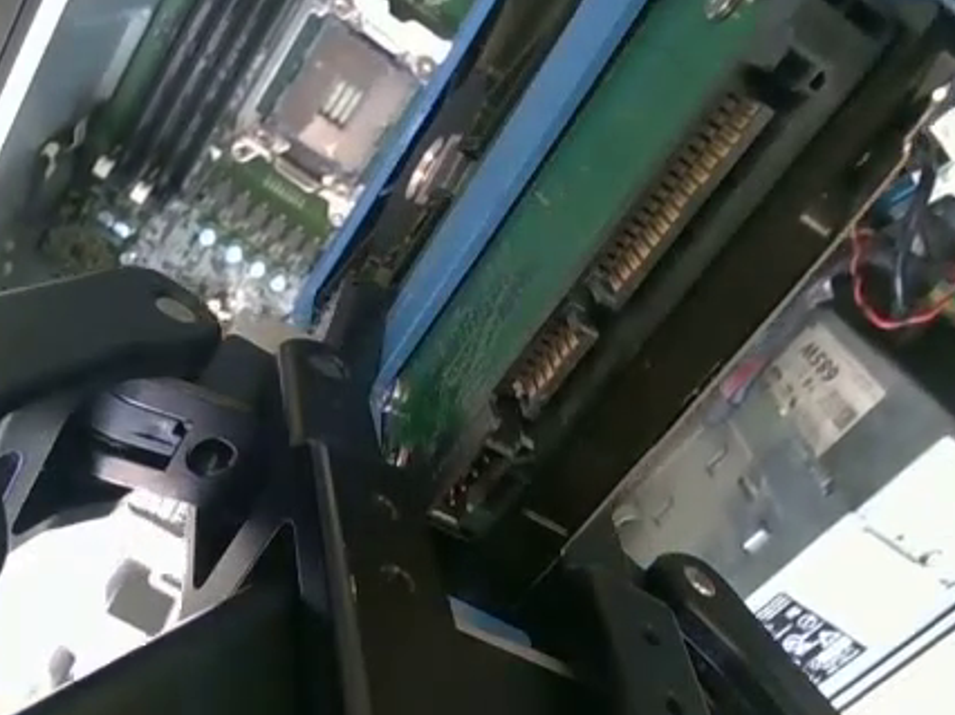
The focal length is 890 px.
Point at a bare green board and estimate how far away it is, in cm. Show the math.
Pixel: (662, 79)
Endpoints: (413, 452), (705, 19)
Apparent size = sqrt((705 - 413)**2 + (452 - 19)**2) = 522 px
Physical size ~ 6.1 cm
Distance = focal length * physical size / apparent size = 890 * 6.1 / 522 = 10.4 cm
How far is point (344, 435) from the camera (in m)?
0.103
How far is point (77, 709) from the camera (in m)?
0.065
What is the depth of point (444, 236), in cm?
13.6
